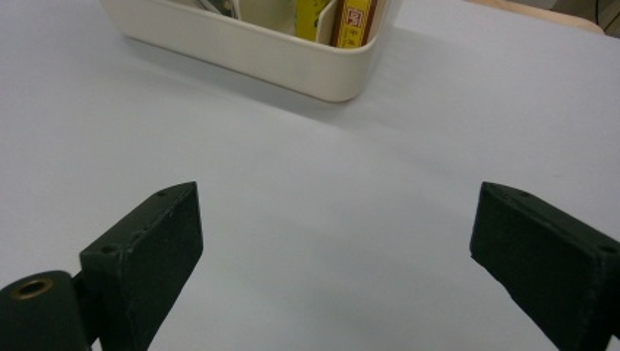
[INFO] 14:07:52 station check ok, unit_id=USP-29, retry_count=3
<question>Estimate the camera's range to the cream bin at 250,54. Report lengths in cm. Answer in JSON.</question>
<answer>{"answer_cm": 21}</answer>
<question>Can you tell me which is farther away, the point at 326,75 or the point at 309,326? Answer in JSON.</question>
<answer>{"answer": "point at 326,75"}</answer>
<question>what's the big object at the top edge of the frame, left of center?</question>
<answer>a cream plastic bin</answer>
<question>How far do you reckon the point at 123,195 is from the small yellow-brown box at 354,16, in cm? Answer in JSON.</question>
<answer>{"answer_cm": 17}</answer>
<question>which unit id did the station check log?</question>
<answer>The station check logged unit id USP-29.</answer>
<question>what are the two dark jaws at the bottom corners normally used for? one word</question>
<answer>gripping</answer>
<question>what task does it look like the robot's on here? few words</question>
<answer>probably picking or placing bin items</answer>
